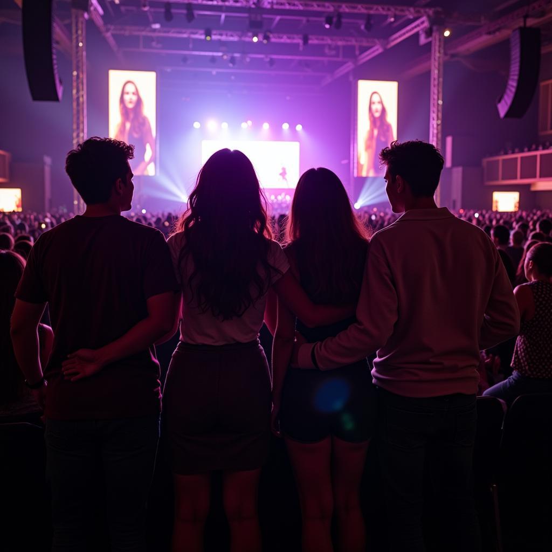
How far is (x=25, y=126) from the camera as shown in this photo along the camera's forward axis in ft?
70.8

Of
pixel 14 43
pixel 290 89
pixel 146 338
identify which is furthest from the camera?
pixel 290 89

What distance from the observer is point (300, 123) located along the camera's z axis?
2680cm

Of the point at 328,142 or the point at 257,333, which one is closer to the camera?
the point at 257,333

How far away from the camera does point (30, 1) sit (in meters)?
8.11

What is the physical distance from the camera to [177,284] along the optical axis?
170 cm

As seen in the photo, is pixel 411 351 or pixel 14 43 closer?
pixel 411 351

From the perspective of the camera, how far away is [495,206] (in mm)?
22000

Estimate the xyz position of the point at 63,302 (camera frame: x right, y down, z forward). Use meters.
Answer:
(-0.62, 0.08, 1.66)

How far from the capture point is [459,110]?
22703 millimetres

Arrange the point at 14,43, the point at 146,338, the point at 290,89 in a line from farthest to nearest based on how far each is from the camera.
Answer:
1. the point at 290,89
2. the point at 14,43
3. the point at 146,338

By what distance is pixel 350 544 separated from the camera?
1.93 metres

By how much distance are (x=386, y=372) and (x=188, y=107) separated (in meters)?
26.3

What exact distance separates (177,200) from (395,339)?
1013 inches

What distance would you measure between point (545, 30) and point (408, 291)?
17902mm

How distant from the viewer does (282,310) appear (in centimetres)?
192

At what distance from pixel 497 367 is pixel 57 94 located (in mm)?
7701

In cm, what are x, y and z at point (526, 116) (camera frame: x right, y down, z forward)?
(974, -622, 2205)

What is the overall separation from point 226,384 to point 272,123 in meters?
26.0

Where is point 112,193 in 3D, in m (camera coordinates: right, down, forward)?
(-0.49, -0.25, 1.69)

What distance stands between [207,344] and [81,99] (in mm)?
11840

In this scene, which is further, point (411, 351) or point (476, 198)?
point (476, 198)

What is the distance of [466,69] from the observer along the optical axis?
2198cm
